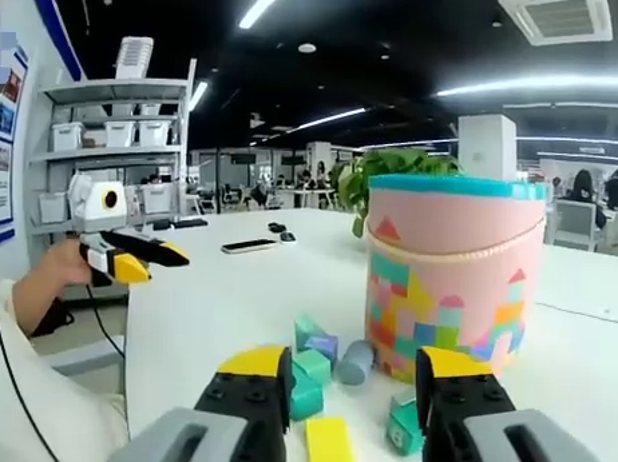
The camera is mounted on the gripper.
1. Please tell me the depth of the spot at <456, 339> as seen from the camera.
20.5 cm.
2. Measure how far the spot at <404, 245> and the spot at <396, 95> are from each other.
482.9 cm.
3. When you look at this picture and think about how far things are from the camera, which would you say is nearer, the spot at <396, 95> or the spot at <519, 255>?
The spot at <519, 255>.
